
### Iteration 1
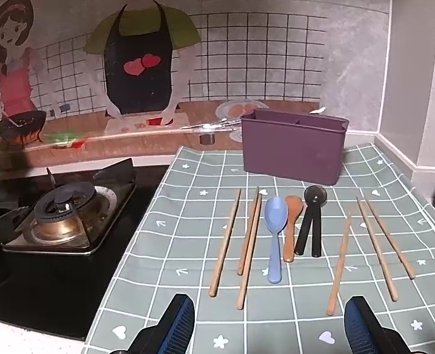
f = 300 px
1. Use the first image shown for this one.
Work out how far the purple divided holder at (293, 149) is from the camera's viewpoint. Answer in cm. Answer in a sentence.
The camera sees the purple divided holder at (293, 149) at a depth of 51 centimetres.
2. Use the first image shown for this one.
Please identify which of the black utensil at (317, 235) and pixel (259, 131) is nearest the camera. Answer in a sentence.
Of the two, the black utensil at (317, 235) and pixel (259, 131), the one nearest the camera is the black utensil at (317, 235).

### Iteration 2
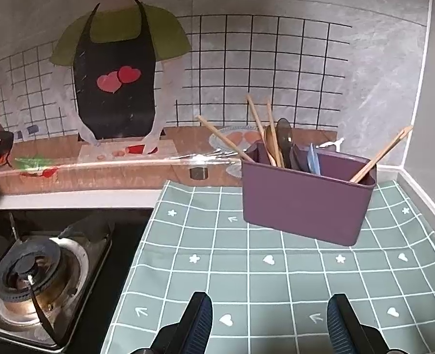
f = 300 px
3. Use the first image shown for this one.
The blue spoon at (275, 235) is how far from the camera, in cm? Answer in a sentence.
The distance between the lens and the blue spoon at (275, 235) is 38 centimetres.
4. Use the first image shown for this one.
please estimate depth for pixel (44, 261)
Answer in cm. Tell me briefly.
From the lens, pixel (44, 261) is about 36 centimetres away.
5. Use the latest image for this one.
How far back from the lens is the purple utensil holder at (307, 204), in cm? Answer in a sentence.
The purple utensil holder at (307, 204) sits 39 centimetres from the camera.
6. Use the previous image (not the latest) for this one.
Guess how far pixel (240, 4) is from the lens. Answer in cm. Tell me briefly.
The distance between the lens and pixel (240, 4) is 54 centimetres.
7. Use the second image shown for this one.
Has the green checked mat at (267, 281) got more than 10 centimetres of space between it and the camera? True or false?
true
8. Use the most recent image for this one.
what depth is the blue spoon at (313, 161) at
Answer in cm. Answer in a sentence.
Measured from the camera, the blue spoon at (313, 161) is 40 centimetres away.
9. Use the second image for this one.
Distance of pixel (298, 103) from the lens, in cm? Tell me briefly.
From the lens, pixel (298, 103) is about 48 centimetres away.
